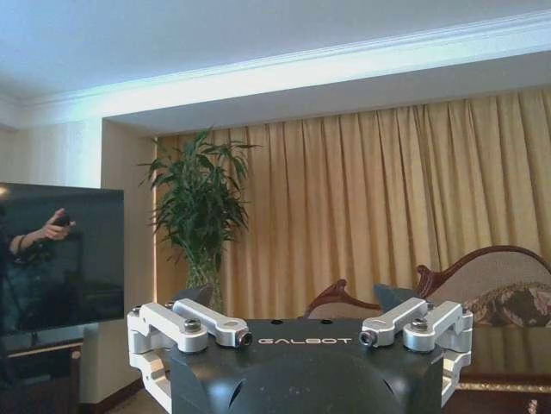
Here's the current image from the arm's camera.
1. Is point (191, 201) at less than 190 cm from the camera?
No.
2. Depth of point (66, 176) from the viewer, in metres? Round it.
Point (66, 176) sits about 2.73 m away.
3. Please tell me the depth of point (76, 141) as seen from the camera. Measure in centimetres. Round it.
Its depth is about 275 cm.
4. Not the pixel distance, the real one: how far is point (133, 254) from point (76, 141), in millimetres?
Approximately 1039 mm.
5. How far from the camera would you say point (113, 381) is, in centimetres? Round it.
It's roughly 261 cm from the lens.
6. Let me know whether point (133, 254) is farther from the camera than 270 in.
No.
